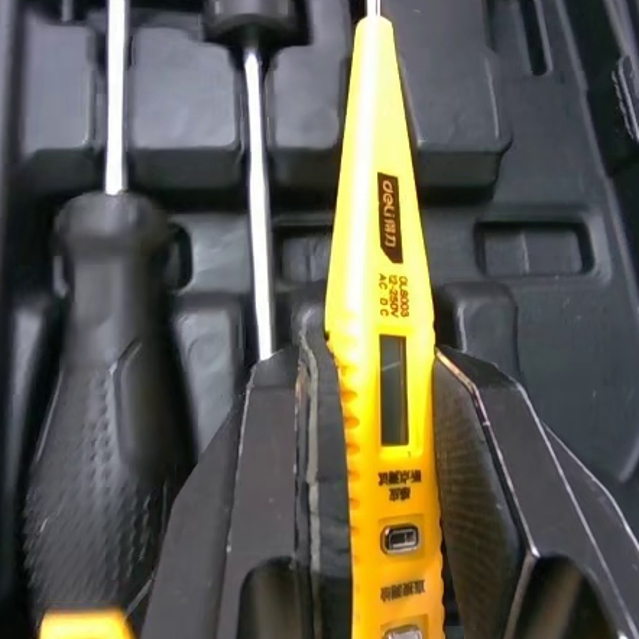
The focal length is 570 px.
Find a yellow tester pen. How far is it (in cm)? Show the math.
Location: (380, 302)
Opposite edges: (325, 328), (432, 323)
Span in pixels = sqrt((432 - 325)^2 + (328 - 323)^2) = 107 px
Actual span: about 1.9 cm
Depth = focal length * actual span / span in pixels = 570 * 1.9 / 107 = 10.1 cm
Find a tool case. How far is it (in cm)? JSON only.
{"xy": [599, 266], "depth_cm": 13.3}
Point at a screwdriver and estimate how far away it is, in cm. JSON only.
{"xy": [247, 10], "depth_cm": 11.8}
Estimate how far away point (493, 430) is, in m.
0.070
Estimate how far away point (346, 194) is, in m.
0.103
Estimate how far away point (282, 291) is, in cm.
12.1
